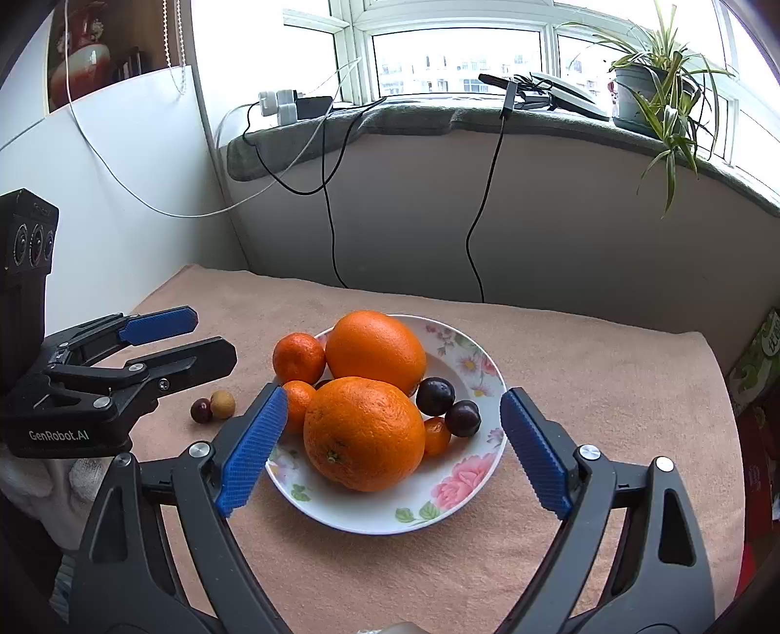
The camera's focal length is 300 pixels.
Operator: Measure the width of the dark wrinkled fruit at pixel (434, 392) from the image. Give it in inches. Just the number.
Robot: 1.0
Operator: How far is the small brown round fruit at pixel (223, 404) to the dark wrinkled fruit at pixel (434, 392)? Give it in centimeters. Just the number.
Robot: 17.9
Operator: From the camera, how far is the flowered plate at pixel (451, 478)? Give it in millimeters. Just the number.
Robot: 162
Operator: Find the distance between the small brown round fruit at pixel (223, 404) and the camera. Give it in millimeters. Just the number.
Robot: 223
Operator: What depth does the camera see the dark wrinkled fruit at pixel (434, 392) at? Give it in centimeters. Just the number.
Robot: 19.4
